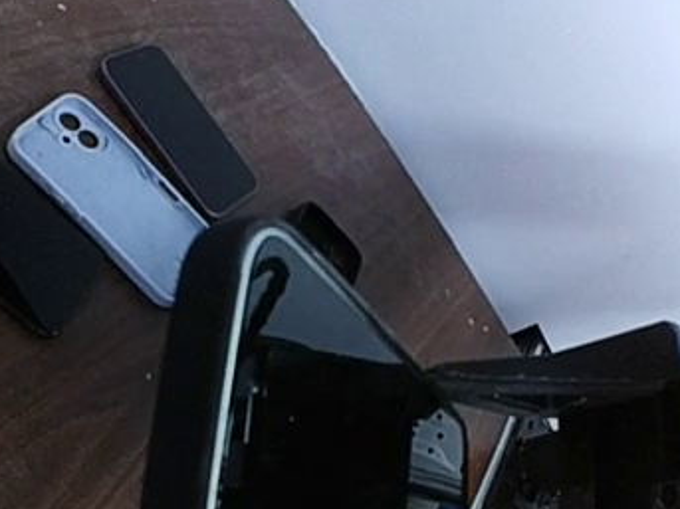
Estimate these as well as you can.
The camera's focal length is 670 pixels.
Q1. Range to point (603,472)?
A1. 20.7 cm.

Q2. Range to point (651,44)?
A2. 64.2 cm.

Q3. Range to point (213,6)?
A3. 61.2 cm.

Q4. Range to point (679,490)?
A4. 17.5 cm.

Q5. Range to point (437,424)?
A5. 18.4 cm.

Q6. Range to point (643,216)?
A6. 71.0 cm.

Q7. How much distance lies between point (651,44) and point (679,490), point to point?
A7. 60.0 cm.

